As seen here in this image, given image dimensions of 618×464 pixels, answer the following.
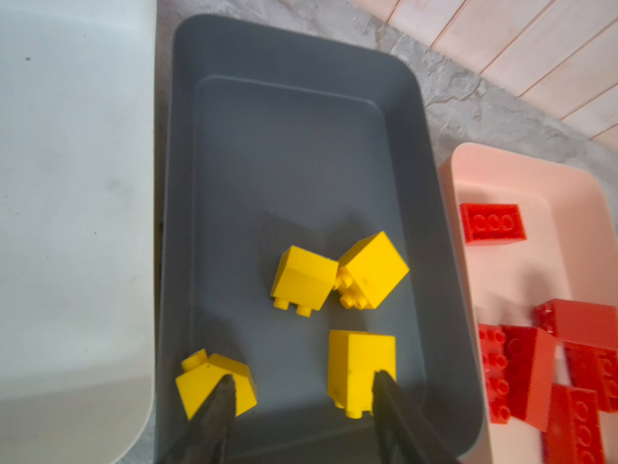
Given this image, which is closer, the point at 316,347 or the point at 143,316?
the point at 143,316

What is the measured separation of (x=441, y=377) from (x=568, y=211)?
0.232 m

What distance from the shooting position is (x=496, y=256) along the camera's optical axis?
25.0cm

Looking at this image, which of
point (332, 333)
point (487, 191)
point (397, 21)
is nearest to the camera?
point (332, 333)

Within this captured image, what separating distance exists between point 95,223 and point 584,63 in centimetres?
52.4

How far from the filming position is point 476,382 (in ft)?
0.546

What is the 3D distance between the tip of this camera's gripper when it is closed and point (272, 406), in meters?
0.086

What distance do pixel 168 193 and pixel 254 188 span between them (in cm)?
6.7

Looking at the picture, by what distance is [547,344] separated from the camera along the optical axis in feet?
0.649

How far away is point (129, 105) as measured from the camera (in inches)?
7.12

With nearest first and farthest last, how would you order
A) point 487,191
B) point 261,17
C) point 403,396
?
point 403,396, point 261,17, point 487,191

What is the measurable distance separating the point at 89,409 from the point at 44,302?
6.0cm

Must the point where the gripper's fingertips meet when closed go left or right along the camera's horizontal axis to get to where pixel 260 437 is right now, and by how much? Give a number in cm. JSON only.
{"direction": "left", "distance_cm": 2.7}

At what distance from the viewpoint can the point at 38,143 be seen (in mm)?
159

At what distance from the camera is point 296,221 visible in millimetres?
198

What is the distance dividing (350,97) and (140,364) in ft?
0.824

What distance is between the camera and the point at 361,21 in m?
0.283

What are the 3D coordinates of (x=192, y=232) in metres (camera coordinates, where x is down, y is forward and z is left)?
(0.001, 0.173, 0.079)

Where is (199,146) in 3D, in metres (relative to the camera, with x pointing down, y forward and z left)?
(-0.058, 0.191, 0.081)

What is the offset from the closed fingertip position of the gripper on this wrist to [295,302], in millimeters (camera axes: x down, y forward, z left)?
(-11, 71, 6)

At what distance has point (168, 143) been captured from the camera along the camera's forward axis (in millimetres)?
144

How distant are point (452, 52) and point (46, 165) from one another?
16.91 inches

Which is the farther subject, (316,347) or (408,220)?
(408,220)

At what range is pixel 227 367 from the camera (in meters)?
0.139

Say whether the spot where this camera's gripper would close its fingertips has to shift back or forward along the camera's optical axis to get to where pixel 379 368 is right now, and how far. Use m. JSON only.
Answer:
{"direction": "forward", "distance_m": 0.062}

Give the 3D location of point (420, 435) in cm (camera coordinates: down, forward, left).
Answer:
(4.7, 6.4, -2.8)

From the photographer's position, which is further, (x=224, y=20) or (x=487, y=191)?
(x=487, y=191)
